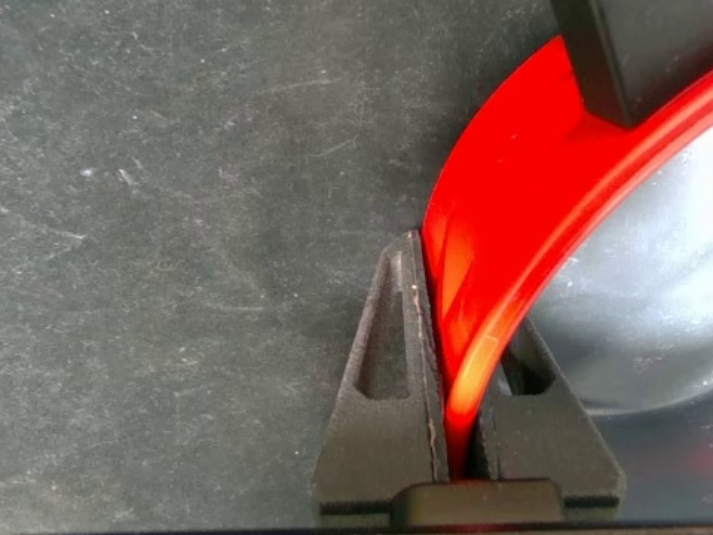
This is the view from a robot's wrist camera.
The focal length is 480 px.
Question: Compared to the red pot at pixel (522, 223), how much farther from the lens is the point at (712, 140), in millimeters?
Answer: 50 millimetres

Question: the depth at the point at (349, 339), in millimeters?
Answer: 147 millimetres

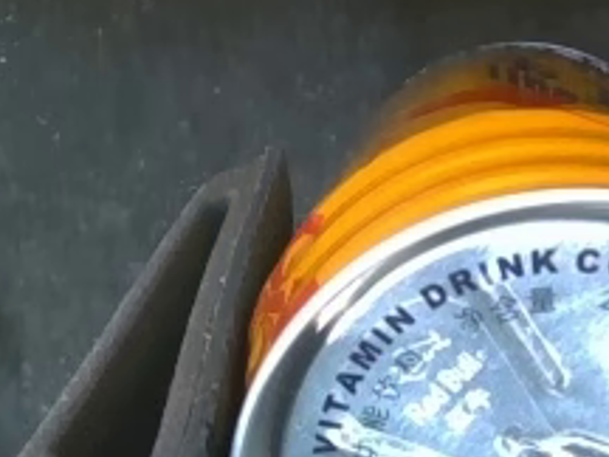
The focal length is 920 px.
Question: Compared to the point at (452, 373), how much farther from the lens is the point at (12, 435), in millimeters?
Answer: 99 millimetres

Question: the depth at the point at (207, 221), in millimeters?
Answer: 120 millimetres

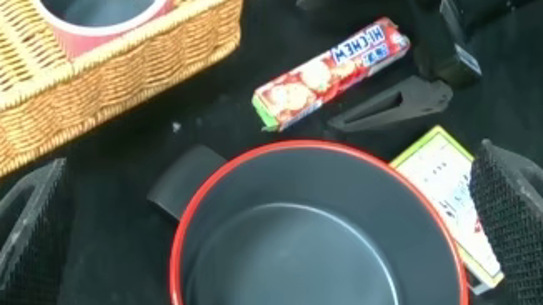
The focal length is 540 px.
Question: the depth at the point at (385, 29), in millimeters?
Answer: 407 millimetres

